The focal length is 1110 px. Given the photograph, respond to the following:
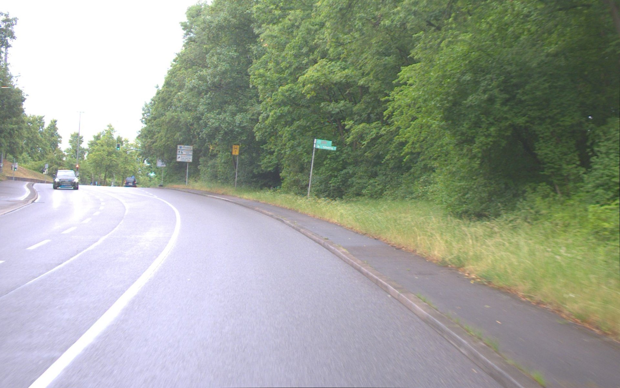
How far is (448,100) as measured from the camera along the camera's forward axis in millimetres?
23634

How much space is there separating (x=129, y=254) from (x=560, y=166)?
929 cm

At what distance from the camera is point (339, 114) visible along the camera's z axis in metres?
51.2

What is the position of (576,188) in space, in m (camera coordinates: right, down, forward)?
(5.76, -0.02, 23.69)

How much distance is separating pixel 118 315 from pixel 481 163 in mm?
17231

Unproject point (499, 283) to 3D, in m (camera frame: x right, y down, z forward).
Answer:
(2.51, 1.21, 14.50)

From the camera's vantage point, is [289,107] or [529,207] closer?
[529,207]

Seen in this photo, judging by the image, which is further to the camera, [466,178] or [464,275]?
[466,178]

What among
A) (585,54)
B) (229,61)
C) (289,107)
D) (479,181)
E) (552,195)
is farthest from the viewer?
(229,61)

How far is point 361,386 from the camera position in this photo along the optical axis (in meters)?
8.07

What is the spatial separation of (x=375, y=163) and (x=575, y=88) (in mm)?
23132

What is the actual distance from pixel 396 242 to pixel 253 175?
51.4 m

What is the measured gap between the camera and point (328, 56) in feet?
153

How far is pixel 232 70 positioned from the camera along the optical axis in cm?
7117

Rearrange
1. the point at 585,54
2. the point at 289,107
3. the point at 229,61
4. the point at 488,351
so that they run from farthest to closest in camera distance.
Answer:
the point at 229,61, the point at 289,107, the point at 585,54, the point at 488,351

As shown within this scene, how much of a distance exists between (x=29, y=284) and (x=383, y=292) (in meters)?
4.89

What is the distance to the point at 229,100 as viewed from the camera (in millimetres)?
74191

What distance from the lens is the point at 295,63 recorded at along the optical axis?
49.0m

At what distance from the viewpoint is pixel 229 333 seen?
10.7 meters

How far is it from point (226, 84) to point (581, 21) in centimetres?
5151

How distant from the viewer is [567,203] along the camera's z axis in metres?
22.9

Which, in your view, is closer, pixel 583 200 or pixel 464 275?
pixel 464 275

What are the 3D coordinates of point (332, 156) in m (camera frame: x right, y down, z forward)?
(1.08, -1.47, 48.76)
